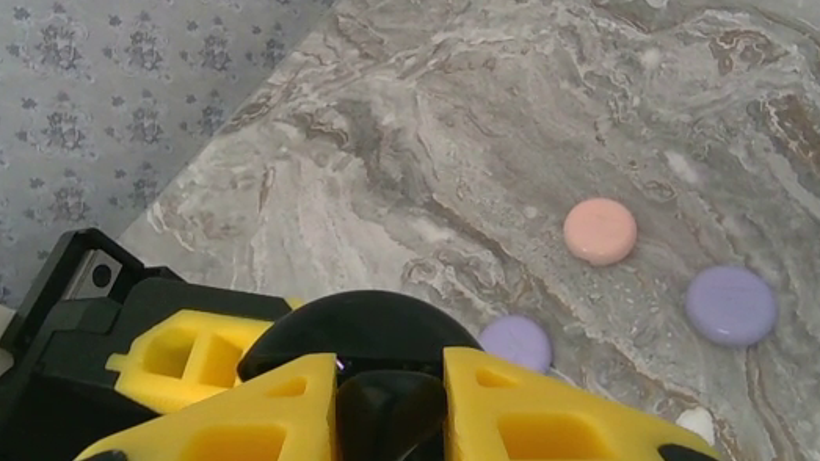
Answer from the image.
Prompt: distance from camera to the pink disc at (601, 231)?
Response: Around 426 millimetres.

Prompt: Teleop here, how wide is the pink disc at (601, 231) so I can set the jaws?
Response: Around 49 millimetres.

